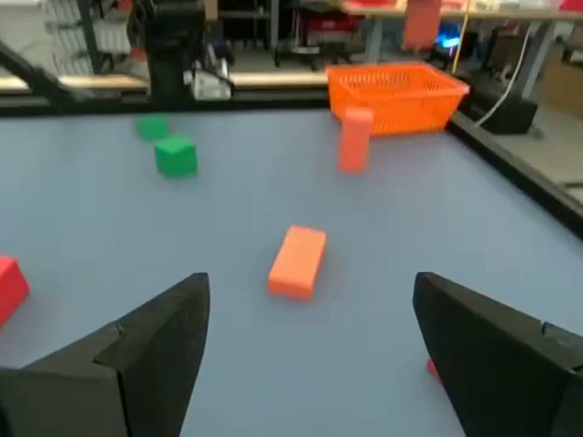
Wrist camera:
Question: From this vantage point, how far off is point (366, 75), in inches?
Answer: Along the camera's viewing axis, point (366, 75) is 22.0 inches out.

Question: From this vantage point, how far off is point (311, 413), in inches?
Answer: Along the camera's viewing axis, point (311, 413) is 8.0 inches out.

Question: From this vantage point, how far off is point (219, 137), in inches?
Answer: Along the camera's viewing axis, point (219, 137) is 18.6 inches out.

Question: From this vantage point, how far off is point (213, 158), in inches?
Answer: Along the camera's viewing axis, point (213, 158) is 16.9 inches out.

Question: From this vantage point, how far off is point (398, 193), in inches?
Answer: Along the camera's viewing axis, point (398, 193) is 15.2 inches out.

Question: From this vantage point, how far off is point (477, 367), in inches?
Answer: Along the camera's viewing axis, point (477, 367) is 3.1 inches out.

